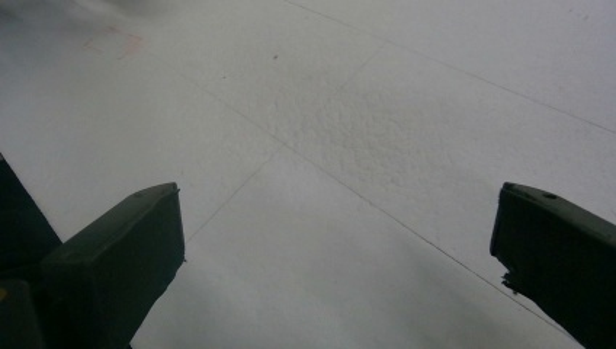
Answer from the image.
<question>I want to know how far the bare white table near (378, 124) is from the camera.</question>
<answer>6.5 in</answer>
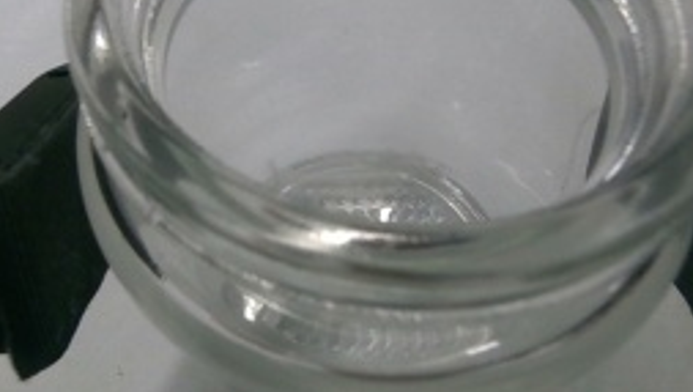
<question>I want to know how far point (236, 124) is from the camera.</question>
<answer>6.5 in</answer>
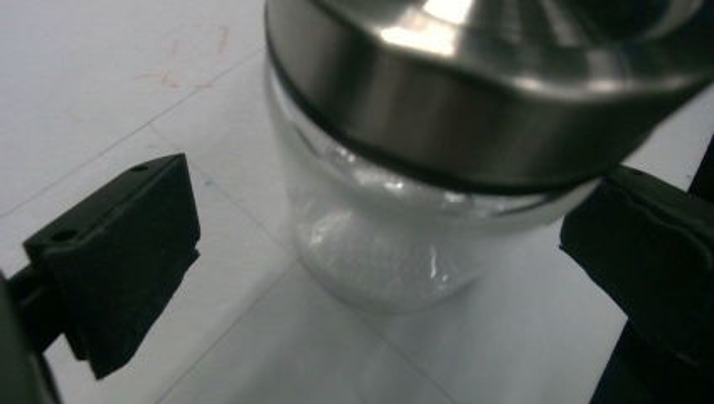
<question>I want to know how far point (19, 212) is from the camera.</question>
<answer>5.4 in</answer>
